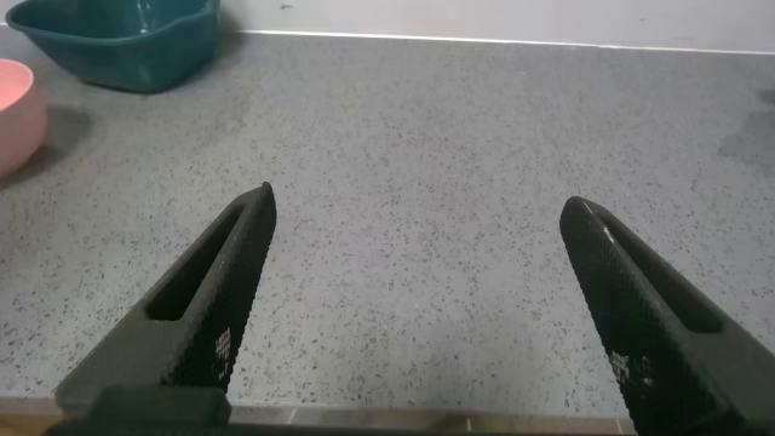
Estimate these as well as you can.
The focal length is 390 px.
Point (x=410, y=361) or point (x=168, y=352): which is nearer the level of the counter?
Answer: point (x=410, y=361)
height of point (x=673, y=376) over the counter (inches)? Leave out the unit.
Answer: 7.1
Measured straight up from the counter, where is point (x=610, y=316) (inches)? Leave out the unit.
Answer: 6.6
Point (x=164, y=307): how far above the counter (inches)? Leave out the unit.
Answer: 7.1
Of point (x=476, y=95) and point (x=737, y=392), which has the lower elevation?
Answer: point (x=476, y=95)
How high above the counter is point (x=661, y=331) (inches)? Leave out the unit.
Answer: 7.2
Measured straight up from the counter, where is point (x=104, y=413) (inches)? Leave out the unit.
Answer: 7.5
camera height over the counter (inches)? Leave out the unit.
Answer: 9.9
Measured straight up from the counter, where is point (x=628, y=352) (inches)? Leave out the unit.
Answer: 6.6
